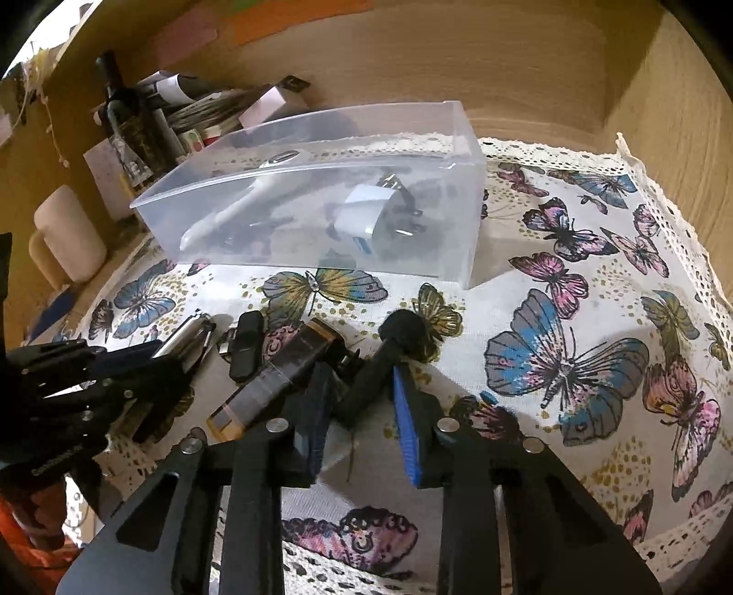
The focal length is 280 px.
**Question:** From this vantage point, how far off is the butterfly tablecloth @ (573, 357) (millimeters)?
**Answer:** 109 mm

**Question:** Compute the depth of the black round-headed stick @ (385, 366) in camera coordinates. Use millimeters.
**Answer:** 114 mm

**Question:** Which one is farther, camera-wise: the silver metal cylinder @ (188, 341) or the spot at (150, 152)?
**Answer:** the spot at (150, 152)

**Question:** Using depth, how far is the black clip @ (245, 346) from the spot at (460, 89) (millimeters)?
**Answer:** 378 mm

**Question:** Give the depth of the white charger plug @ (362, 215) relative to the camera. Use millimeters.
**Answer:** 137 mm

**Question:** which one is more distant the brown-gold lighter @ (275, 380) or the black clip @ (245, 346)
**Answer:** the black clip

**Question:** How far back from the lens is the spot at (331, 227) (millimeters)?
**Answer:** 148 mm

